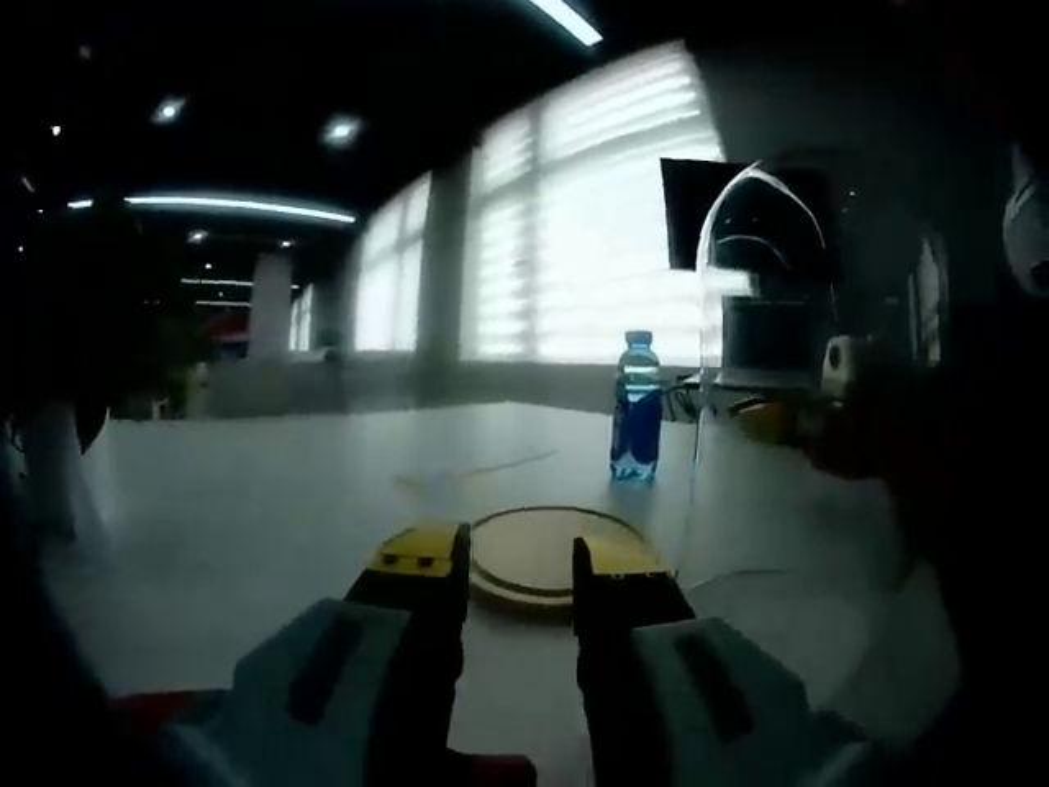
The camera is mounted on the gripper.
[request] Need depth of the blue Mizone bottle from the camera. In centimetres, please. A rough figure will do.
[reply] 46
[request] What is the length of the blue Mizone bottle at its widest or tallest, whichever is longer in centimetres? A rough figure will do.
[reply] 21
